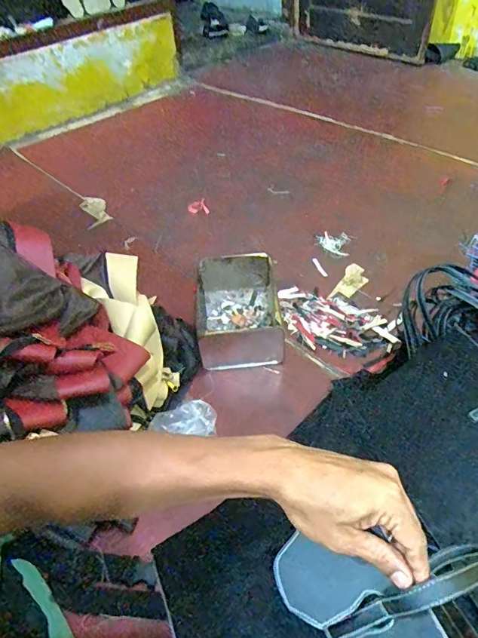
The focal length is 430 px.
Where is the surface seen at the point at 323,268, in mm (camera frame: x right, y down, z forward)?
(217, -130, 1123)

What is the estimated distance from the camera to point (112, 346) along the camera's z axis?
2.292 feet

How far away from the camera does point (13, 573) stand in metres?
0.62

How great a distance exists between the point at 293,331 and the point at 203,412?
276 millimetres

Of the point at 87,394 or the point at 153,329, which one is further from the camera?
the point at 153,329

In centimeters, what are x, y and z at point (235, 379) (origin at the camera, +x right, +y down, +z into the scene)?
(-0.7, 12.7, 90.6)

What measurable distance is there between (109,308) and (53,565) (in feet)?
1.33

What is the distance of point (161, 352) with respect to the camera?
807 millimetres

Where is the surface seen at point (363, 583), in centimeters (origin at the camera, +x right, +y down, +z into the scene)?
(9.7, 20.6, 33.8)

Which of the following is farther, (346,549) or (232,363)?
(232,363)

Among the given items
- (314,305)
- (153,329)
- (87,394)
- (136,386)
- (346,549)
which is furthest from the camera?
(314,305)

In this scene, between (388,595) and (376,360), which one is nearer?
(388,595)

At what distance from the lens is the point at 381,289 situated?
1.05 meters

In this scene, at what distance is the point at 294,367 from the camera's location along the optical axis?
0.90m

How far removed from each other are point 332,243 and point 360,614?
963mm

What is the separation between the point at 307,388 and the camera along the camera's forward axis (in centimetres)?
90.8

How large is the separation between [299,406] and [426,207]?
0.89 meters

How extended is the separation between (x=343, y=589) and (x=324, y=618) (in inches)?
1.02

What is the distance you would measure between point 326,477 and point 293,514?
0.124 ft

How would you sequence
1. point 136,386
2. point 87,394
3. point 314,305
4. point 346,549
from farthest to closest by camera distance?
point 314,305
point 136,386
point 87,394
point 346,549

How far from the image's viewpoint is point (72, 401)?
636 millimetres

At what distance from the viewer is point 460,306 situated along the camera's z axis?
2.414 feet

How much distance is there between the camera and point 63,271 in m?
0.83
